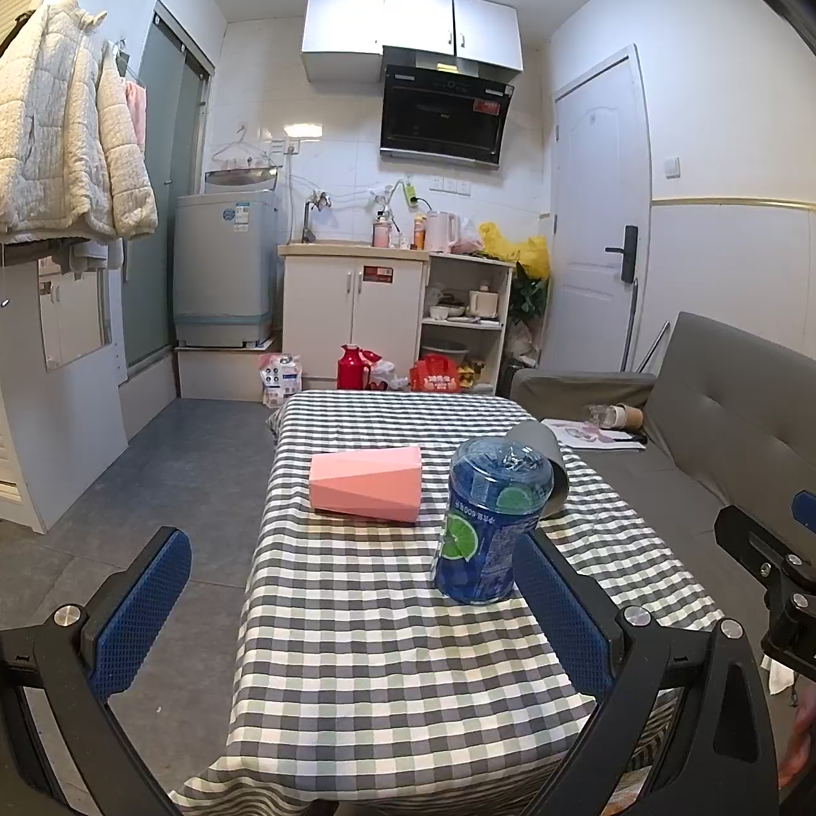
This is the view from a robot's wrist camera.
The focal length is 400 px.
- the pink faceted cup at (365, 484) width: 0.06 meters.
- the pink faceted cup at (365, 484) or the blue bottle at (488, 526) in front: The blue bottle.
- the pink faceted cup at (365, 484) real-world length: 0.09 meters.
